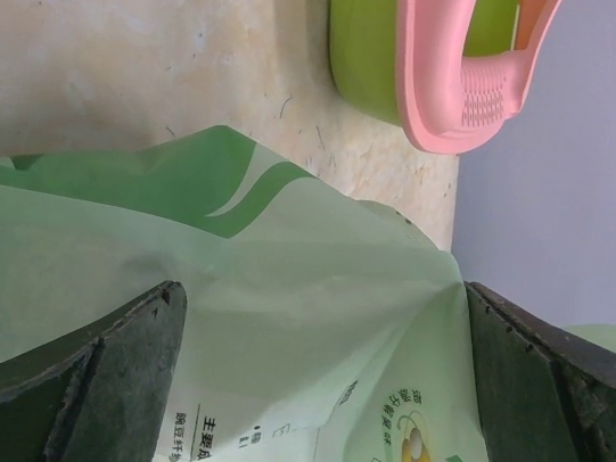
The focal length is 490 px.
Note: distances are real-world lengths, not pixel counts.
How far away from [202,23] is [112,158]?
0.383 feet

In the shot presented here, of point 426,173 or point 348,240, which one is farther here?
point 426,173

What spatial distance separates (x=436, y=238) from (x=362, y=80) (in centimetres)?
38.5

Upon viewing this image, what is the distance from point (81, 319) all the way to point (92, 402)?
2.43 inches

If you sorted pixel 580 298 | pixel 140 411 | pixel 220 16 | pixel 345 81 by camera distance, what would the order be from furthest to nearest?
pixel 580 298
pixel 345 81
pixel 220 16
pixel 140 411

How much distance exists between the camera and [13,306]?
14.7 cm

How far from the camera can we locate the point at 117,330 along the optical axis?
104mm

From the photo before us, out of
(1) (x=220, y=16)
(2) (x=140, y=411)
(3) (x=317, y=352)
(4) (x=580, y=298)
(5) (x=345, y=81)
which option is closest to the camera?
(2) (x=140, y=411)

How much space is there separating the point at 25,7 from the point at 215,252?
132 mm

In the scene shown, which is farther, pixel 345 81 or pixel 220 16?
pixel 345 81

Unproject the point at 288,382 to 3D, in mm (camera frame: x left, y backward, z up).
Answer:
(6, -146, -45)

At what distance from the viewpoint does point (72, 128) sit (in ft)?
0.73

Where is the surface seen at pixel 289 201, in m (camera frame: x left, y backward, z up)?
(0.006, -0.176, 0.010)

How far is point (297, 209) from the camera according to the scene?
0.17 m

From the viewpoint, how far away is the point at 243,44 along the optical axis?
0.30m

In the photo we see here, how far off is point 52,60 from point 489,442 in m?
0.22

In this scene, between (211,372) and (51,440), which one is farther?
(211,372)

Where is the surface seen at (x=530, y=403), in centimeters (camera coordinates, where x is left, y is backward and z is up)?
(-4.4, -9.7, -3.5)

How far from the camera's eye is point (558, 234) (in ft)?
2.45

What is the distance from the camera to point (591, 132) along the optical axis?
67.3cm

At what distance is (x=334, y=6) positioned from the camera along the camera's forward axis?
35.9 centimetres

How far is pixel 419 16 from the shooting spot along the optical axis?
302mm

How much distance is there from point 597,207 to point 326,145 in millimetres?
506
